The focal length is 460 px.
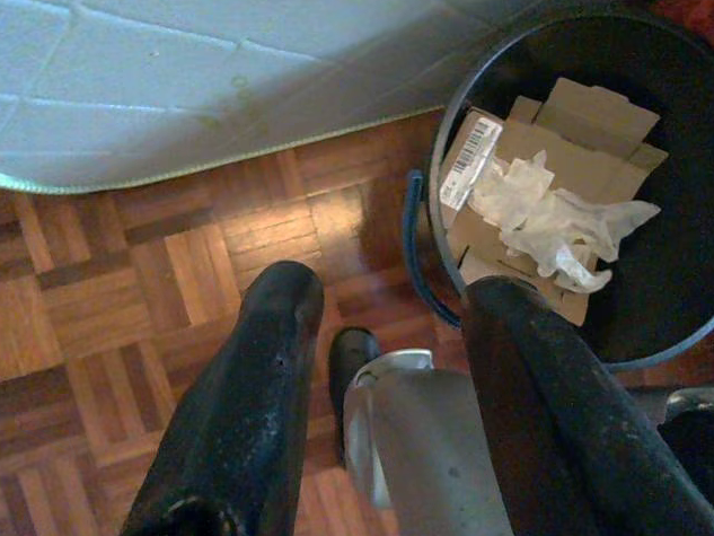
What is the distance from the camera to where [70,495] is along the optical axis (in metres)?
0.603

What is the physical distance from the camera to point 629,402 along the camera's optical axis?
63 millimetres

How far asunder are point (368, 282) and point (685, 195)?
35.8cm

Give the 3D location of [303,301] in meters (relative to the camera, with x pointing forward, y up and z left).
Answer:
(0.087, -0.006, 0.010)

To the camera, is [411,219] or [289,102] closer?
[411,219]

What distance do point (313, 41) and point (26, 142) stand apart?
23.9 centimetres

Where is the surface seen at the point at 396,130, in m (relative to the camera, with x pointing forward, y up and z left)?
(0.595, 0.178, -0.051)

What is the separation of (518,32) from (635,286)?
0.275 m

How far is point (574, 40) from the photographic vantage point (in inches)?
14.39

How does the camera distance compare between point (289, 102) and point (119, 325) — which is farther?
point (119, 325)

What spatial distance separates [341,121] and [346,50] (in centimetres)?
18.9

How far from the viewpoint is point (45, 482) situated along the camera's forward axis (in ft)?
1.967

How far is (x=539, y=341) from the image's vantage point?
0.232 ft

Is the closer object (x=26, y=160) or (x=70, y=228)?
(x=26, y=160)

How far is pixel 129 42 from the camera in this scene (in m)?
0.262

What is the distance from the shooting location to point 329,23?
11.90 inches

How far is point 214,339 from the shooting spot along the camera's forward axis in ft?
1.983
